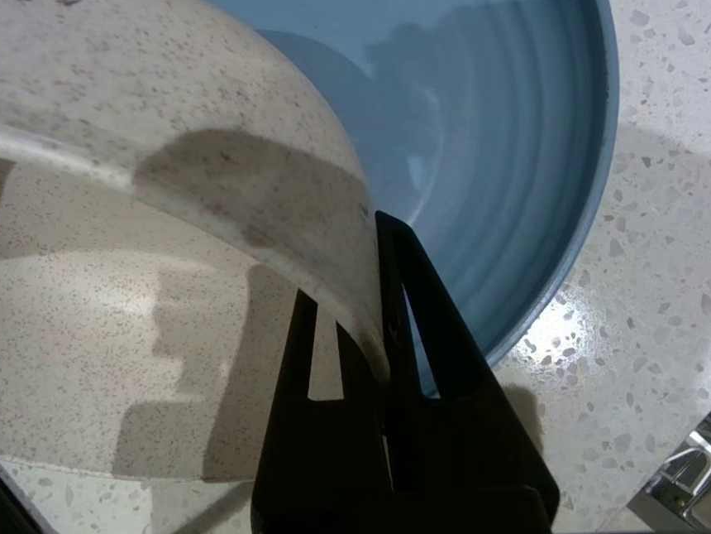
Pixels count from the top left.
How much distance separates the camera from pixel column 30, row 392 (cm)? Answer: 15.7 cm
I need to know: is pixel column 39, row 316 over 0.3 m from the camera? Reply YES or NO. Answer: NO
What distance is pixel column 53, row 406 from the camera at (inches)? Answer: 6.3 in
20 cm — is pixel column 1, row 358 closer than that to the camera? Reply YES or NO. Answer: YES
